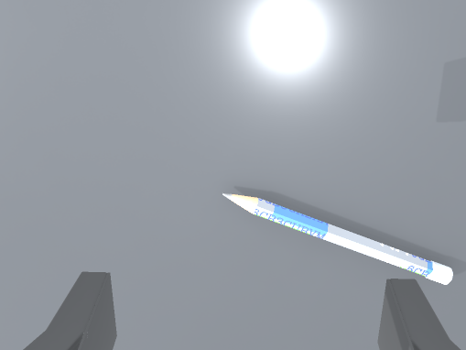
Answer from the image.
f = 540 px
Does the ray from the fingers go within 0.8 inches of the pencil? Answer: No
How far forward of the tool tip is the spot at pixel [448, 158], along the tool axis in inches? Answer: 3 inches
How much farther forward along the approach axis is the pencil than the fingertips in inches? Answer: 3 inches
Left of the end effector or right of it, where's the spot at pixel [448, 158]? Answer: Right
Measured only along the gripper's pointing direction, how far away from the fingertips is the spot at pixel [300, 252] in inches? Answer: 3 inches
